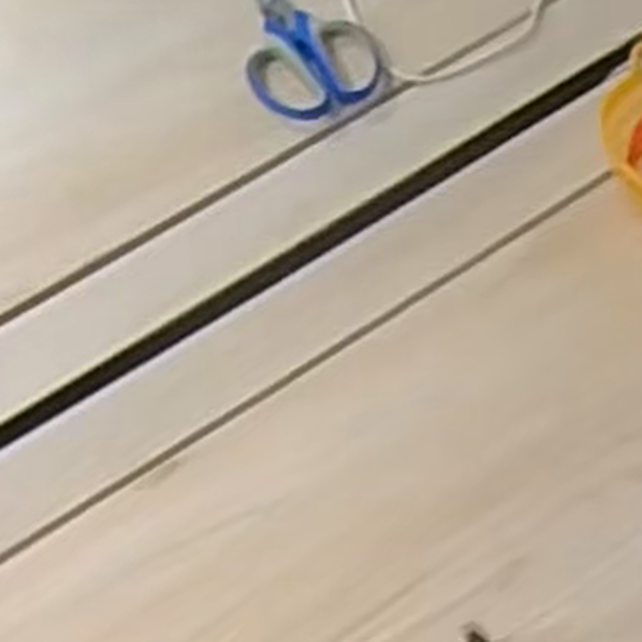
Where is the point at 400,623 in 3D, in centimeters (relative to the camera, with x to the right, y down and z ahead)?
(4.4, 16.9, 76.4)

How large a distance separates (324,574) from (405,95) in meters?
0.352

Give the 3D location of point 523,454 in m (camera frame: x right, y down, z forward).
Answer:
(0.119, 0.078, 0.809)

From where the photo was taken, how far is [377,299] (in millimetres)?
867

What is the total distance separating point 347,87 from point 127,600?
1.269 feet

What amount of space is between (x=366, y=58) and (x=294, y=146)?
88 millimetres

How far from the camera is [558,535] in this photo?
0.780 m

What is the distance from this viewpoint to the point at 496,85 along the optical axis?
969mm

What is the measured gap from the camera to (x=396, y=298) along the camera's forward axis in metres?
0.867

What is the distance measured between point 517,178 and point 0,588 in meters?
0.402

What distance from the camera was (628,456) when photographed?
0.801 meters

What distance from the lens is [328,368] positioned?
84.6 centimetres

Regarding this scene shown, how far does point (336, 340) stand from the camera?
0.856 meters

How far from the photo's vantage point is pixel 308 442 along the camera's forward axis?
2.699ft

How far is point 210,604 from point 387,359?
184 millimetres

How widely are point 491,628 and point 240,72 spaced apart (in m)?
0.430

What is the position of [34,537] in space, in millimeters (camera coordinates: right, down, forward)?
(-164, 125, 809)

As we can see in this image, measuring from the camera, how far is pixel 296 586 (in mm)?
779
